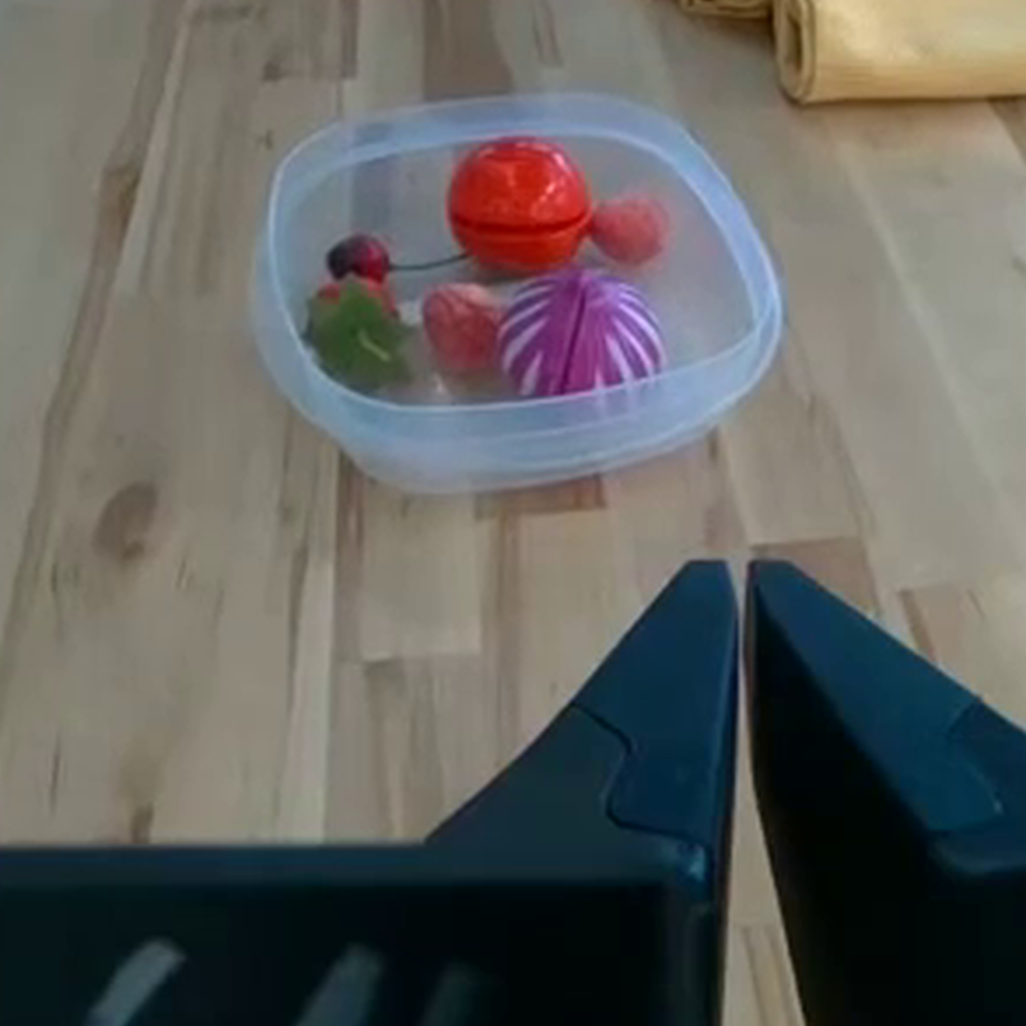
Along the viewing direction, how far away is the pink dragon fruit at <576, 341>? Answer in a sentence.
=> The pink dragon fruit at <576, 341> appears at a camera distance of 37.9 cm.
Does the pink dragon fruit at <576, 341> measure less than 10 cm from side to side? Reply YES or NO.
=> YES
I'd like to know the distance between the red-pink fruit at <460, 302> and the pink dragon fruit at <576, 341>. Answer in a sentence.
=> The pink dragon fruit at <576, 341> lies at a distance from the red-pink fruit at <460, 302> of about 4.9 cm.
